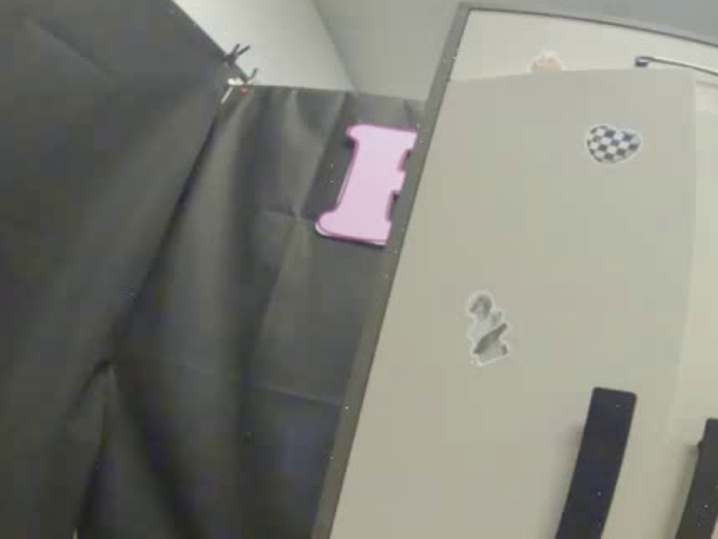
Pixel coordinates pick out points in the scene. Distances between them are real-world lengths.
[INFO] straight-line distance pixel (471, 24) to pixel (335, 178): 65.1cm
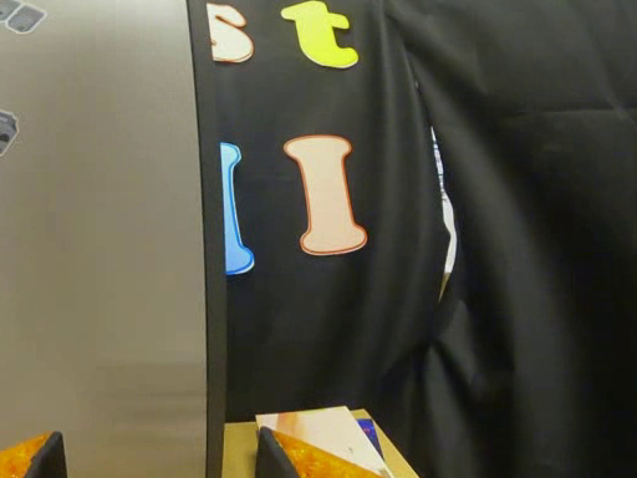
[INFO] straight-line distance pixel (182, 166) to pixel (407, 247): 78.6cm
